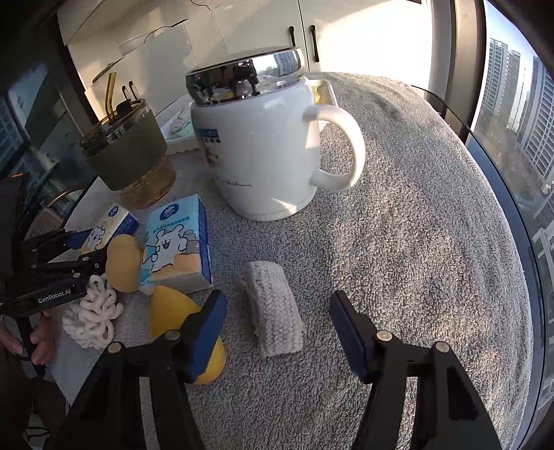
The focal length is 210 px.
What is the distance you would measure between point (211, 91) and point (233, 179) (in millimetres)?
60

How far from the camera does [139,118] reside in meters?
0.145

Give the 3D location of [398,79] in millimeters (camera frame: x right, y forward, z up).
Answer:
(372, 434, 500)

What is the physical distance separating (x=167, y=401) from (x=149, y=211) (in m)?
0.216

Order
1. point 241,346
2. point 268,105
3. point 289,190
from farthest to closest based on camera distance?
point 289,190 > point 241,346 > point 268,105

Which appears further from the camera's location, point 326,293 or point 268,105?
point 326,293

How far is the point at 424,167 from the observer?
179mm

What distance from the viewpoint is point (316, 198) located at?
0.176 metres

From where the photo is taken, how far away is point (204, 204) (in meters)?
0.194

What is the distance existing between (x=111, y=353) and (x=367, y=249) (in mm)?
158

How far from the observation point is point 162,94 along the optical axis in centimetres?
62.7

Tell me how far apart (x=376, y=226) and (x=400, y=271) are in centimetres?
4.1

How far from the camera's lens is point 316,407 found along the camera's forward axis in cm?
9.1

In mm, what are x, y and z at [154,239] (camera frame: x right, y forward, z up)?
(-94, 143, 1)

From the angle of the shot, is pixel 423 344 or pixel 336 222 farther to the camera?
pixel 336 222

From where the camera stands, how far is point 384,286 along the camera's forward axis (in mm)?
124

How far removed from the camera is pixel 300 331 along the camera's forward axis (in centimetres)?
10.7

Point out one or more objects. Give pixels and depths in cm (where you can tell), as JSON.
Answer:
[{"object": "white tray", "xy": [180, 135]}, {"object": "yellow sponge", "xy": [170, 312], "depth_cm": 9.6}, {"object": "white lidded mug", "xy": [263, 152], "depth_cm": 11.6}]
